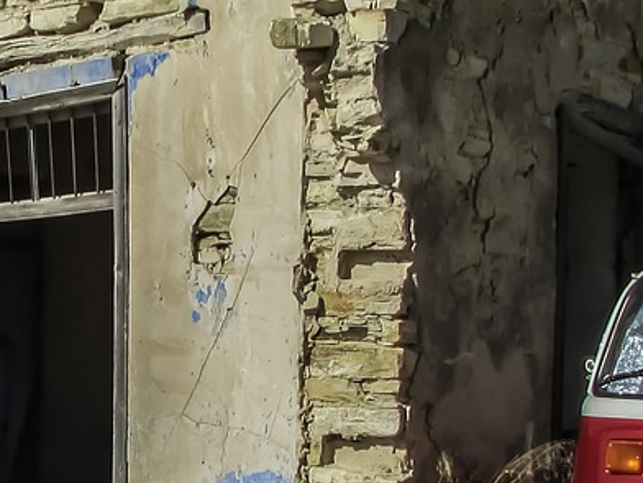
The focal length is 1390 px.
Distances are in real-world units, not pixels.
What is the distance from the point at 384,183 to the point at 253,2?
1.03 m

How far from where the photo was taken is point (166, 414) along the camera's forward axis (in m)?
6.32

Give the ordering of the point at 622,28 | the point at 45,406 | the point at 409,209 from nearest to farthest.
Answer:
the point at 409,209
the point at 622,28
the point at 45,406

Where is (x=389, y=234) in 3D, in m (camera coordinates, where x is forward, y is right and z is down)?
(5.89, 0.28, -0.03)

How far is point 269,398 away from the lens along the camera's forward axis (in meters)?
6.03

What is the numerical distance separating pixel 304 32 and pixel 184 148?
0.80 metres

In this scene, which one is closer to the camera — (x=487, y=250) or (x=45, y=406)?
(x=487, y=250)

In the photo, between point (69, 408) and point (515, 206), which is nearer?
point (515, 206)

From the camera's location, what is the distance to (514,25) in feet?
22.2

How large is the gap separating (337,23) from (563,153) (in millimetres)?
1640

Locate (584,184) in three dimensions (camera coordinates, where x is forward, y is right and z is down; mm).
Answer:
(8210, 1488, -316)

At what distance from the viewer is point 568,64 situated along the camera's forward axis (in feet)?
23.7

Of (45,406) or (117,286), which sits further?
(45,406)

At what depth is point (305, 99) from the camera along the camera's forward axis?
6024 millimetres

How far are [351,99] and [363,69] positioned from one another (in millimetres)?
131

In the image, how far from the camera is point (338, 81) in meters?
5.98

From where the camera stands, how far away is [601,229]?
8.08m

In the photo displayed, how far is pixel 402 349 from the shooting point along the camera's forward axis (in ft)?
19.2

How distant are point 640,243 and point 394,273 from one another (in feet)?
8.32

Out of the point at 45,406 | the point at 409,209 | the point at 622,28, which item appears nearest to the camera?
the point at 409,209

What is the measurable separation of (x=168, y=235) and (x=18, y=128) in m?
1.30

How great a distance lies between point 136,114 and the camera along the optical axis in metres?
6.47

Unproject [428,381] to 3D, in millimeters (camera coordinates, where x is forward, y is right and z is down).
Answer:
(6045, 455, 606)
